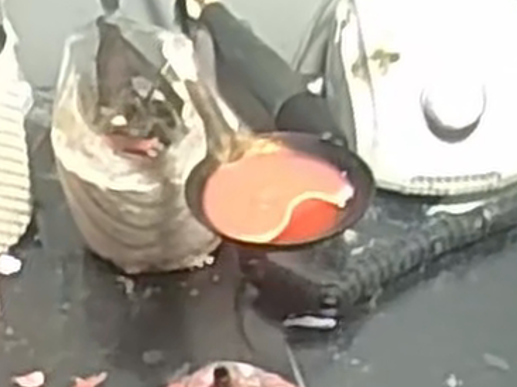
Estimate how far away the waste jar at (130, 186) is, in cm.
53.5
